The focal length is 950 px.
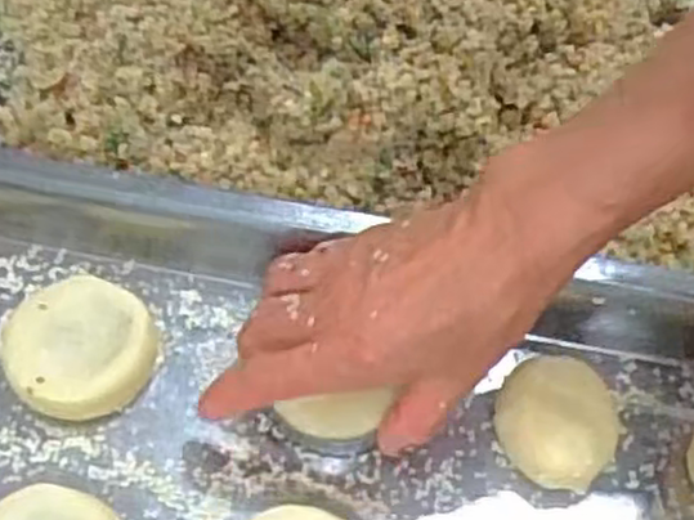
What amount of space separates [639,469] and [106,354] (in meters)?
0.233

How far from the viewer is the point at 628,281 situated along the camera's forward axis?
1.382 feet

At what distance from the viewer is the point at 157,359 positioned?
42.6 cm

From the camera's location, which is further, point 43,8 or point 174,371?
point 43,8

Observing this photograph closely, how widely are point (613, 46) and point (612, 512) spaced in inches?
11.64

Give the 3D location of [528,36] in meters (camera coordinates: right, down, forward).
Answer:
(0.107, -0.132, 0.551)

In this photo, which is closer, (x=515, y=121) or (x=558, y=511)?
(x=558, y=511)

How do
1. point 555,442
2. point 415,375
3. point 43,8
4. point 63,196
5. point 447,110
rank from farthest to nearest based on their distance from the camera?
1. point 43,8
2. point 447,110
3. point 63,196
4. point 555,442
5. point 415,375

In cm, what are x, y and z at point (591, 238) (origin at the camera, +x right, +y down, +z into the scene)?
(8.5, -0.8, 32.7)

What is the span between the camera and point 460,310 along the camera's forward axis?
0.340 m

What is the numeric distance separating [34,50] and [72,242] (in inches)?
7.72

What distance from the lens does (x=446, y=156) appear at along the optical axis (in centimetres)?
53.0

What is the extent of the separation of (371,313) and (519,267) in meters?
0.057

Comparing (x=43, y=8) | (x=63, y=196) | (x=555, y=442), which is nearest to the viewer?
(x=555, y=442)

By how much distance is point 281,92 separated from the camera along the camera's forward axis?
1.675 ft

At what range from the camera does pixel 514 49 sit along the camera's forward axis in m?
0.550

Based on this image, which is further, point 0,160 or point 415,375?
point 0,160

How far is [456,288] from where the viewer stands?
1.109ft

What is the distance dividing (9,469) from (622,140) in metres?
0.277

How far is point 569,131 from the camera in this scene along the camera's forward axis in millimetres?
325

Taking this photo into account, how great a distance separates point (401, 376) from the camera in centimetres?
35.3

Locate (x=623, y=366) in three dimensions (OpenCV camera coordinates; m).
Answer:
(0.128, 0.049, 0.440)

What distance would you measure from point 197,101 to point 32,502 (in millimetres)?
231
